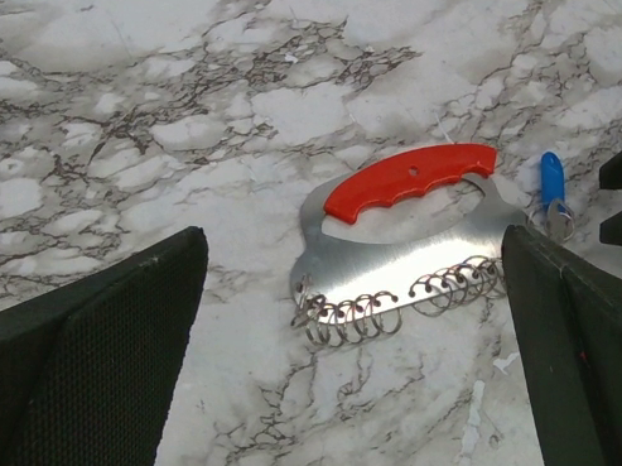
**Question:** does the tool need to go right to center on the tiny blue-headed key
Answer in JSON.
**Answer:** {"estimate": true}

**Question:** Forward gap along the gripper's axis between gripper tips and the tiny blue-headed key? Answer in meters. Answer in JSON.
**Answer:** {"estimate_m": 0.140}

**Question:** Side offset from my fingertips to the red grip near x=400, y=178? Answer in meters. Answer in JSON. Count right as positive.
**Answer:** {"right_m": 0.020}

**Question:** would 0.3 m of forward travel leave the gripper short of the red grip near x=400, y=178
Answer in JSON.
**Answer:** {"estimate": false}

